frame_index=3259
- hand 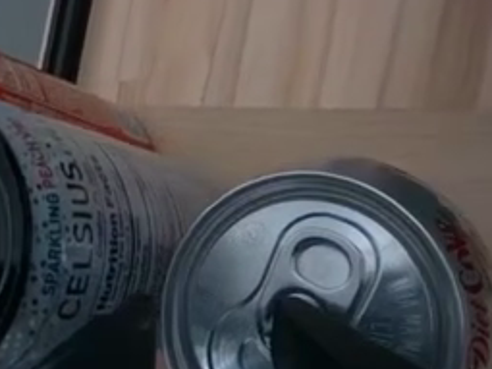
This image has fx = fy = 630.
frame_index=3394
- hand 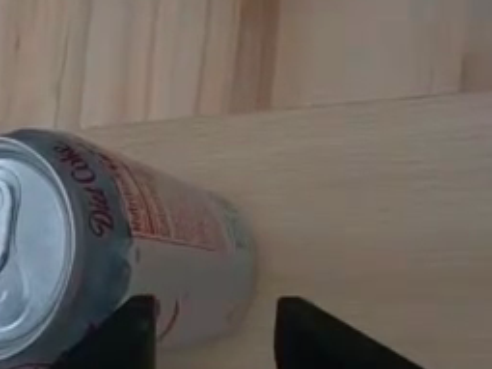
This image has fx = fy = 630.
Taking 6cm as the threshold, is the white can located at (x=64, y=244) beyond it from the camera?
yes
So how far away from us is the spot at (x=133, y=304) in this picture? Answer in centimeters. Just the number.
9.9
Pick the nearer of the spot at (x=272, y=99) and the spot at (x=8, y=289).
spot at (x=8, y=289)
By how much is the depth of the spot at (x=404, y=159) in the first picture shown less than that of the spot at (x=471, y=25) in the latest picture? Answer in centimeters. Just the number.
14.6
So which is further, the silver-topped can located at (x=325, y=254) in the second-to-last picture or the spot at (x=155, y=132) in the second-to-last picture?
spot at (x=155, y=132) in the second-to-last picture
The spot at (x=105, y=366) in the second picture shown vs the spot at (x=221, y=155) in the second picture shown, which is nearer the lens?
spot at (x=105, y=366) in the second picture shown
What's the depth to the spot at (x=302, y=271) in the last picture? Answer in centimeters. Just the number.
24.3
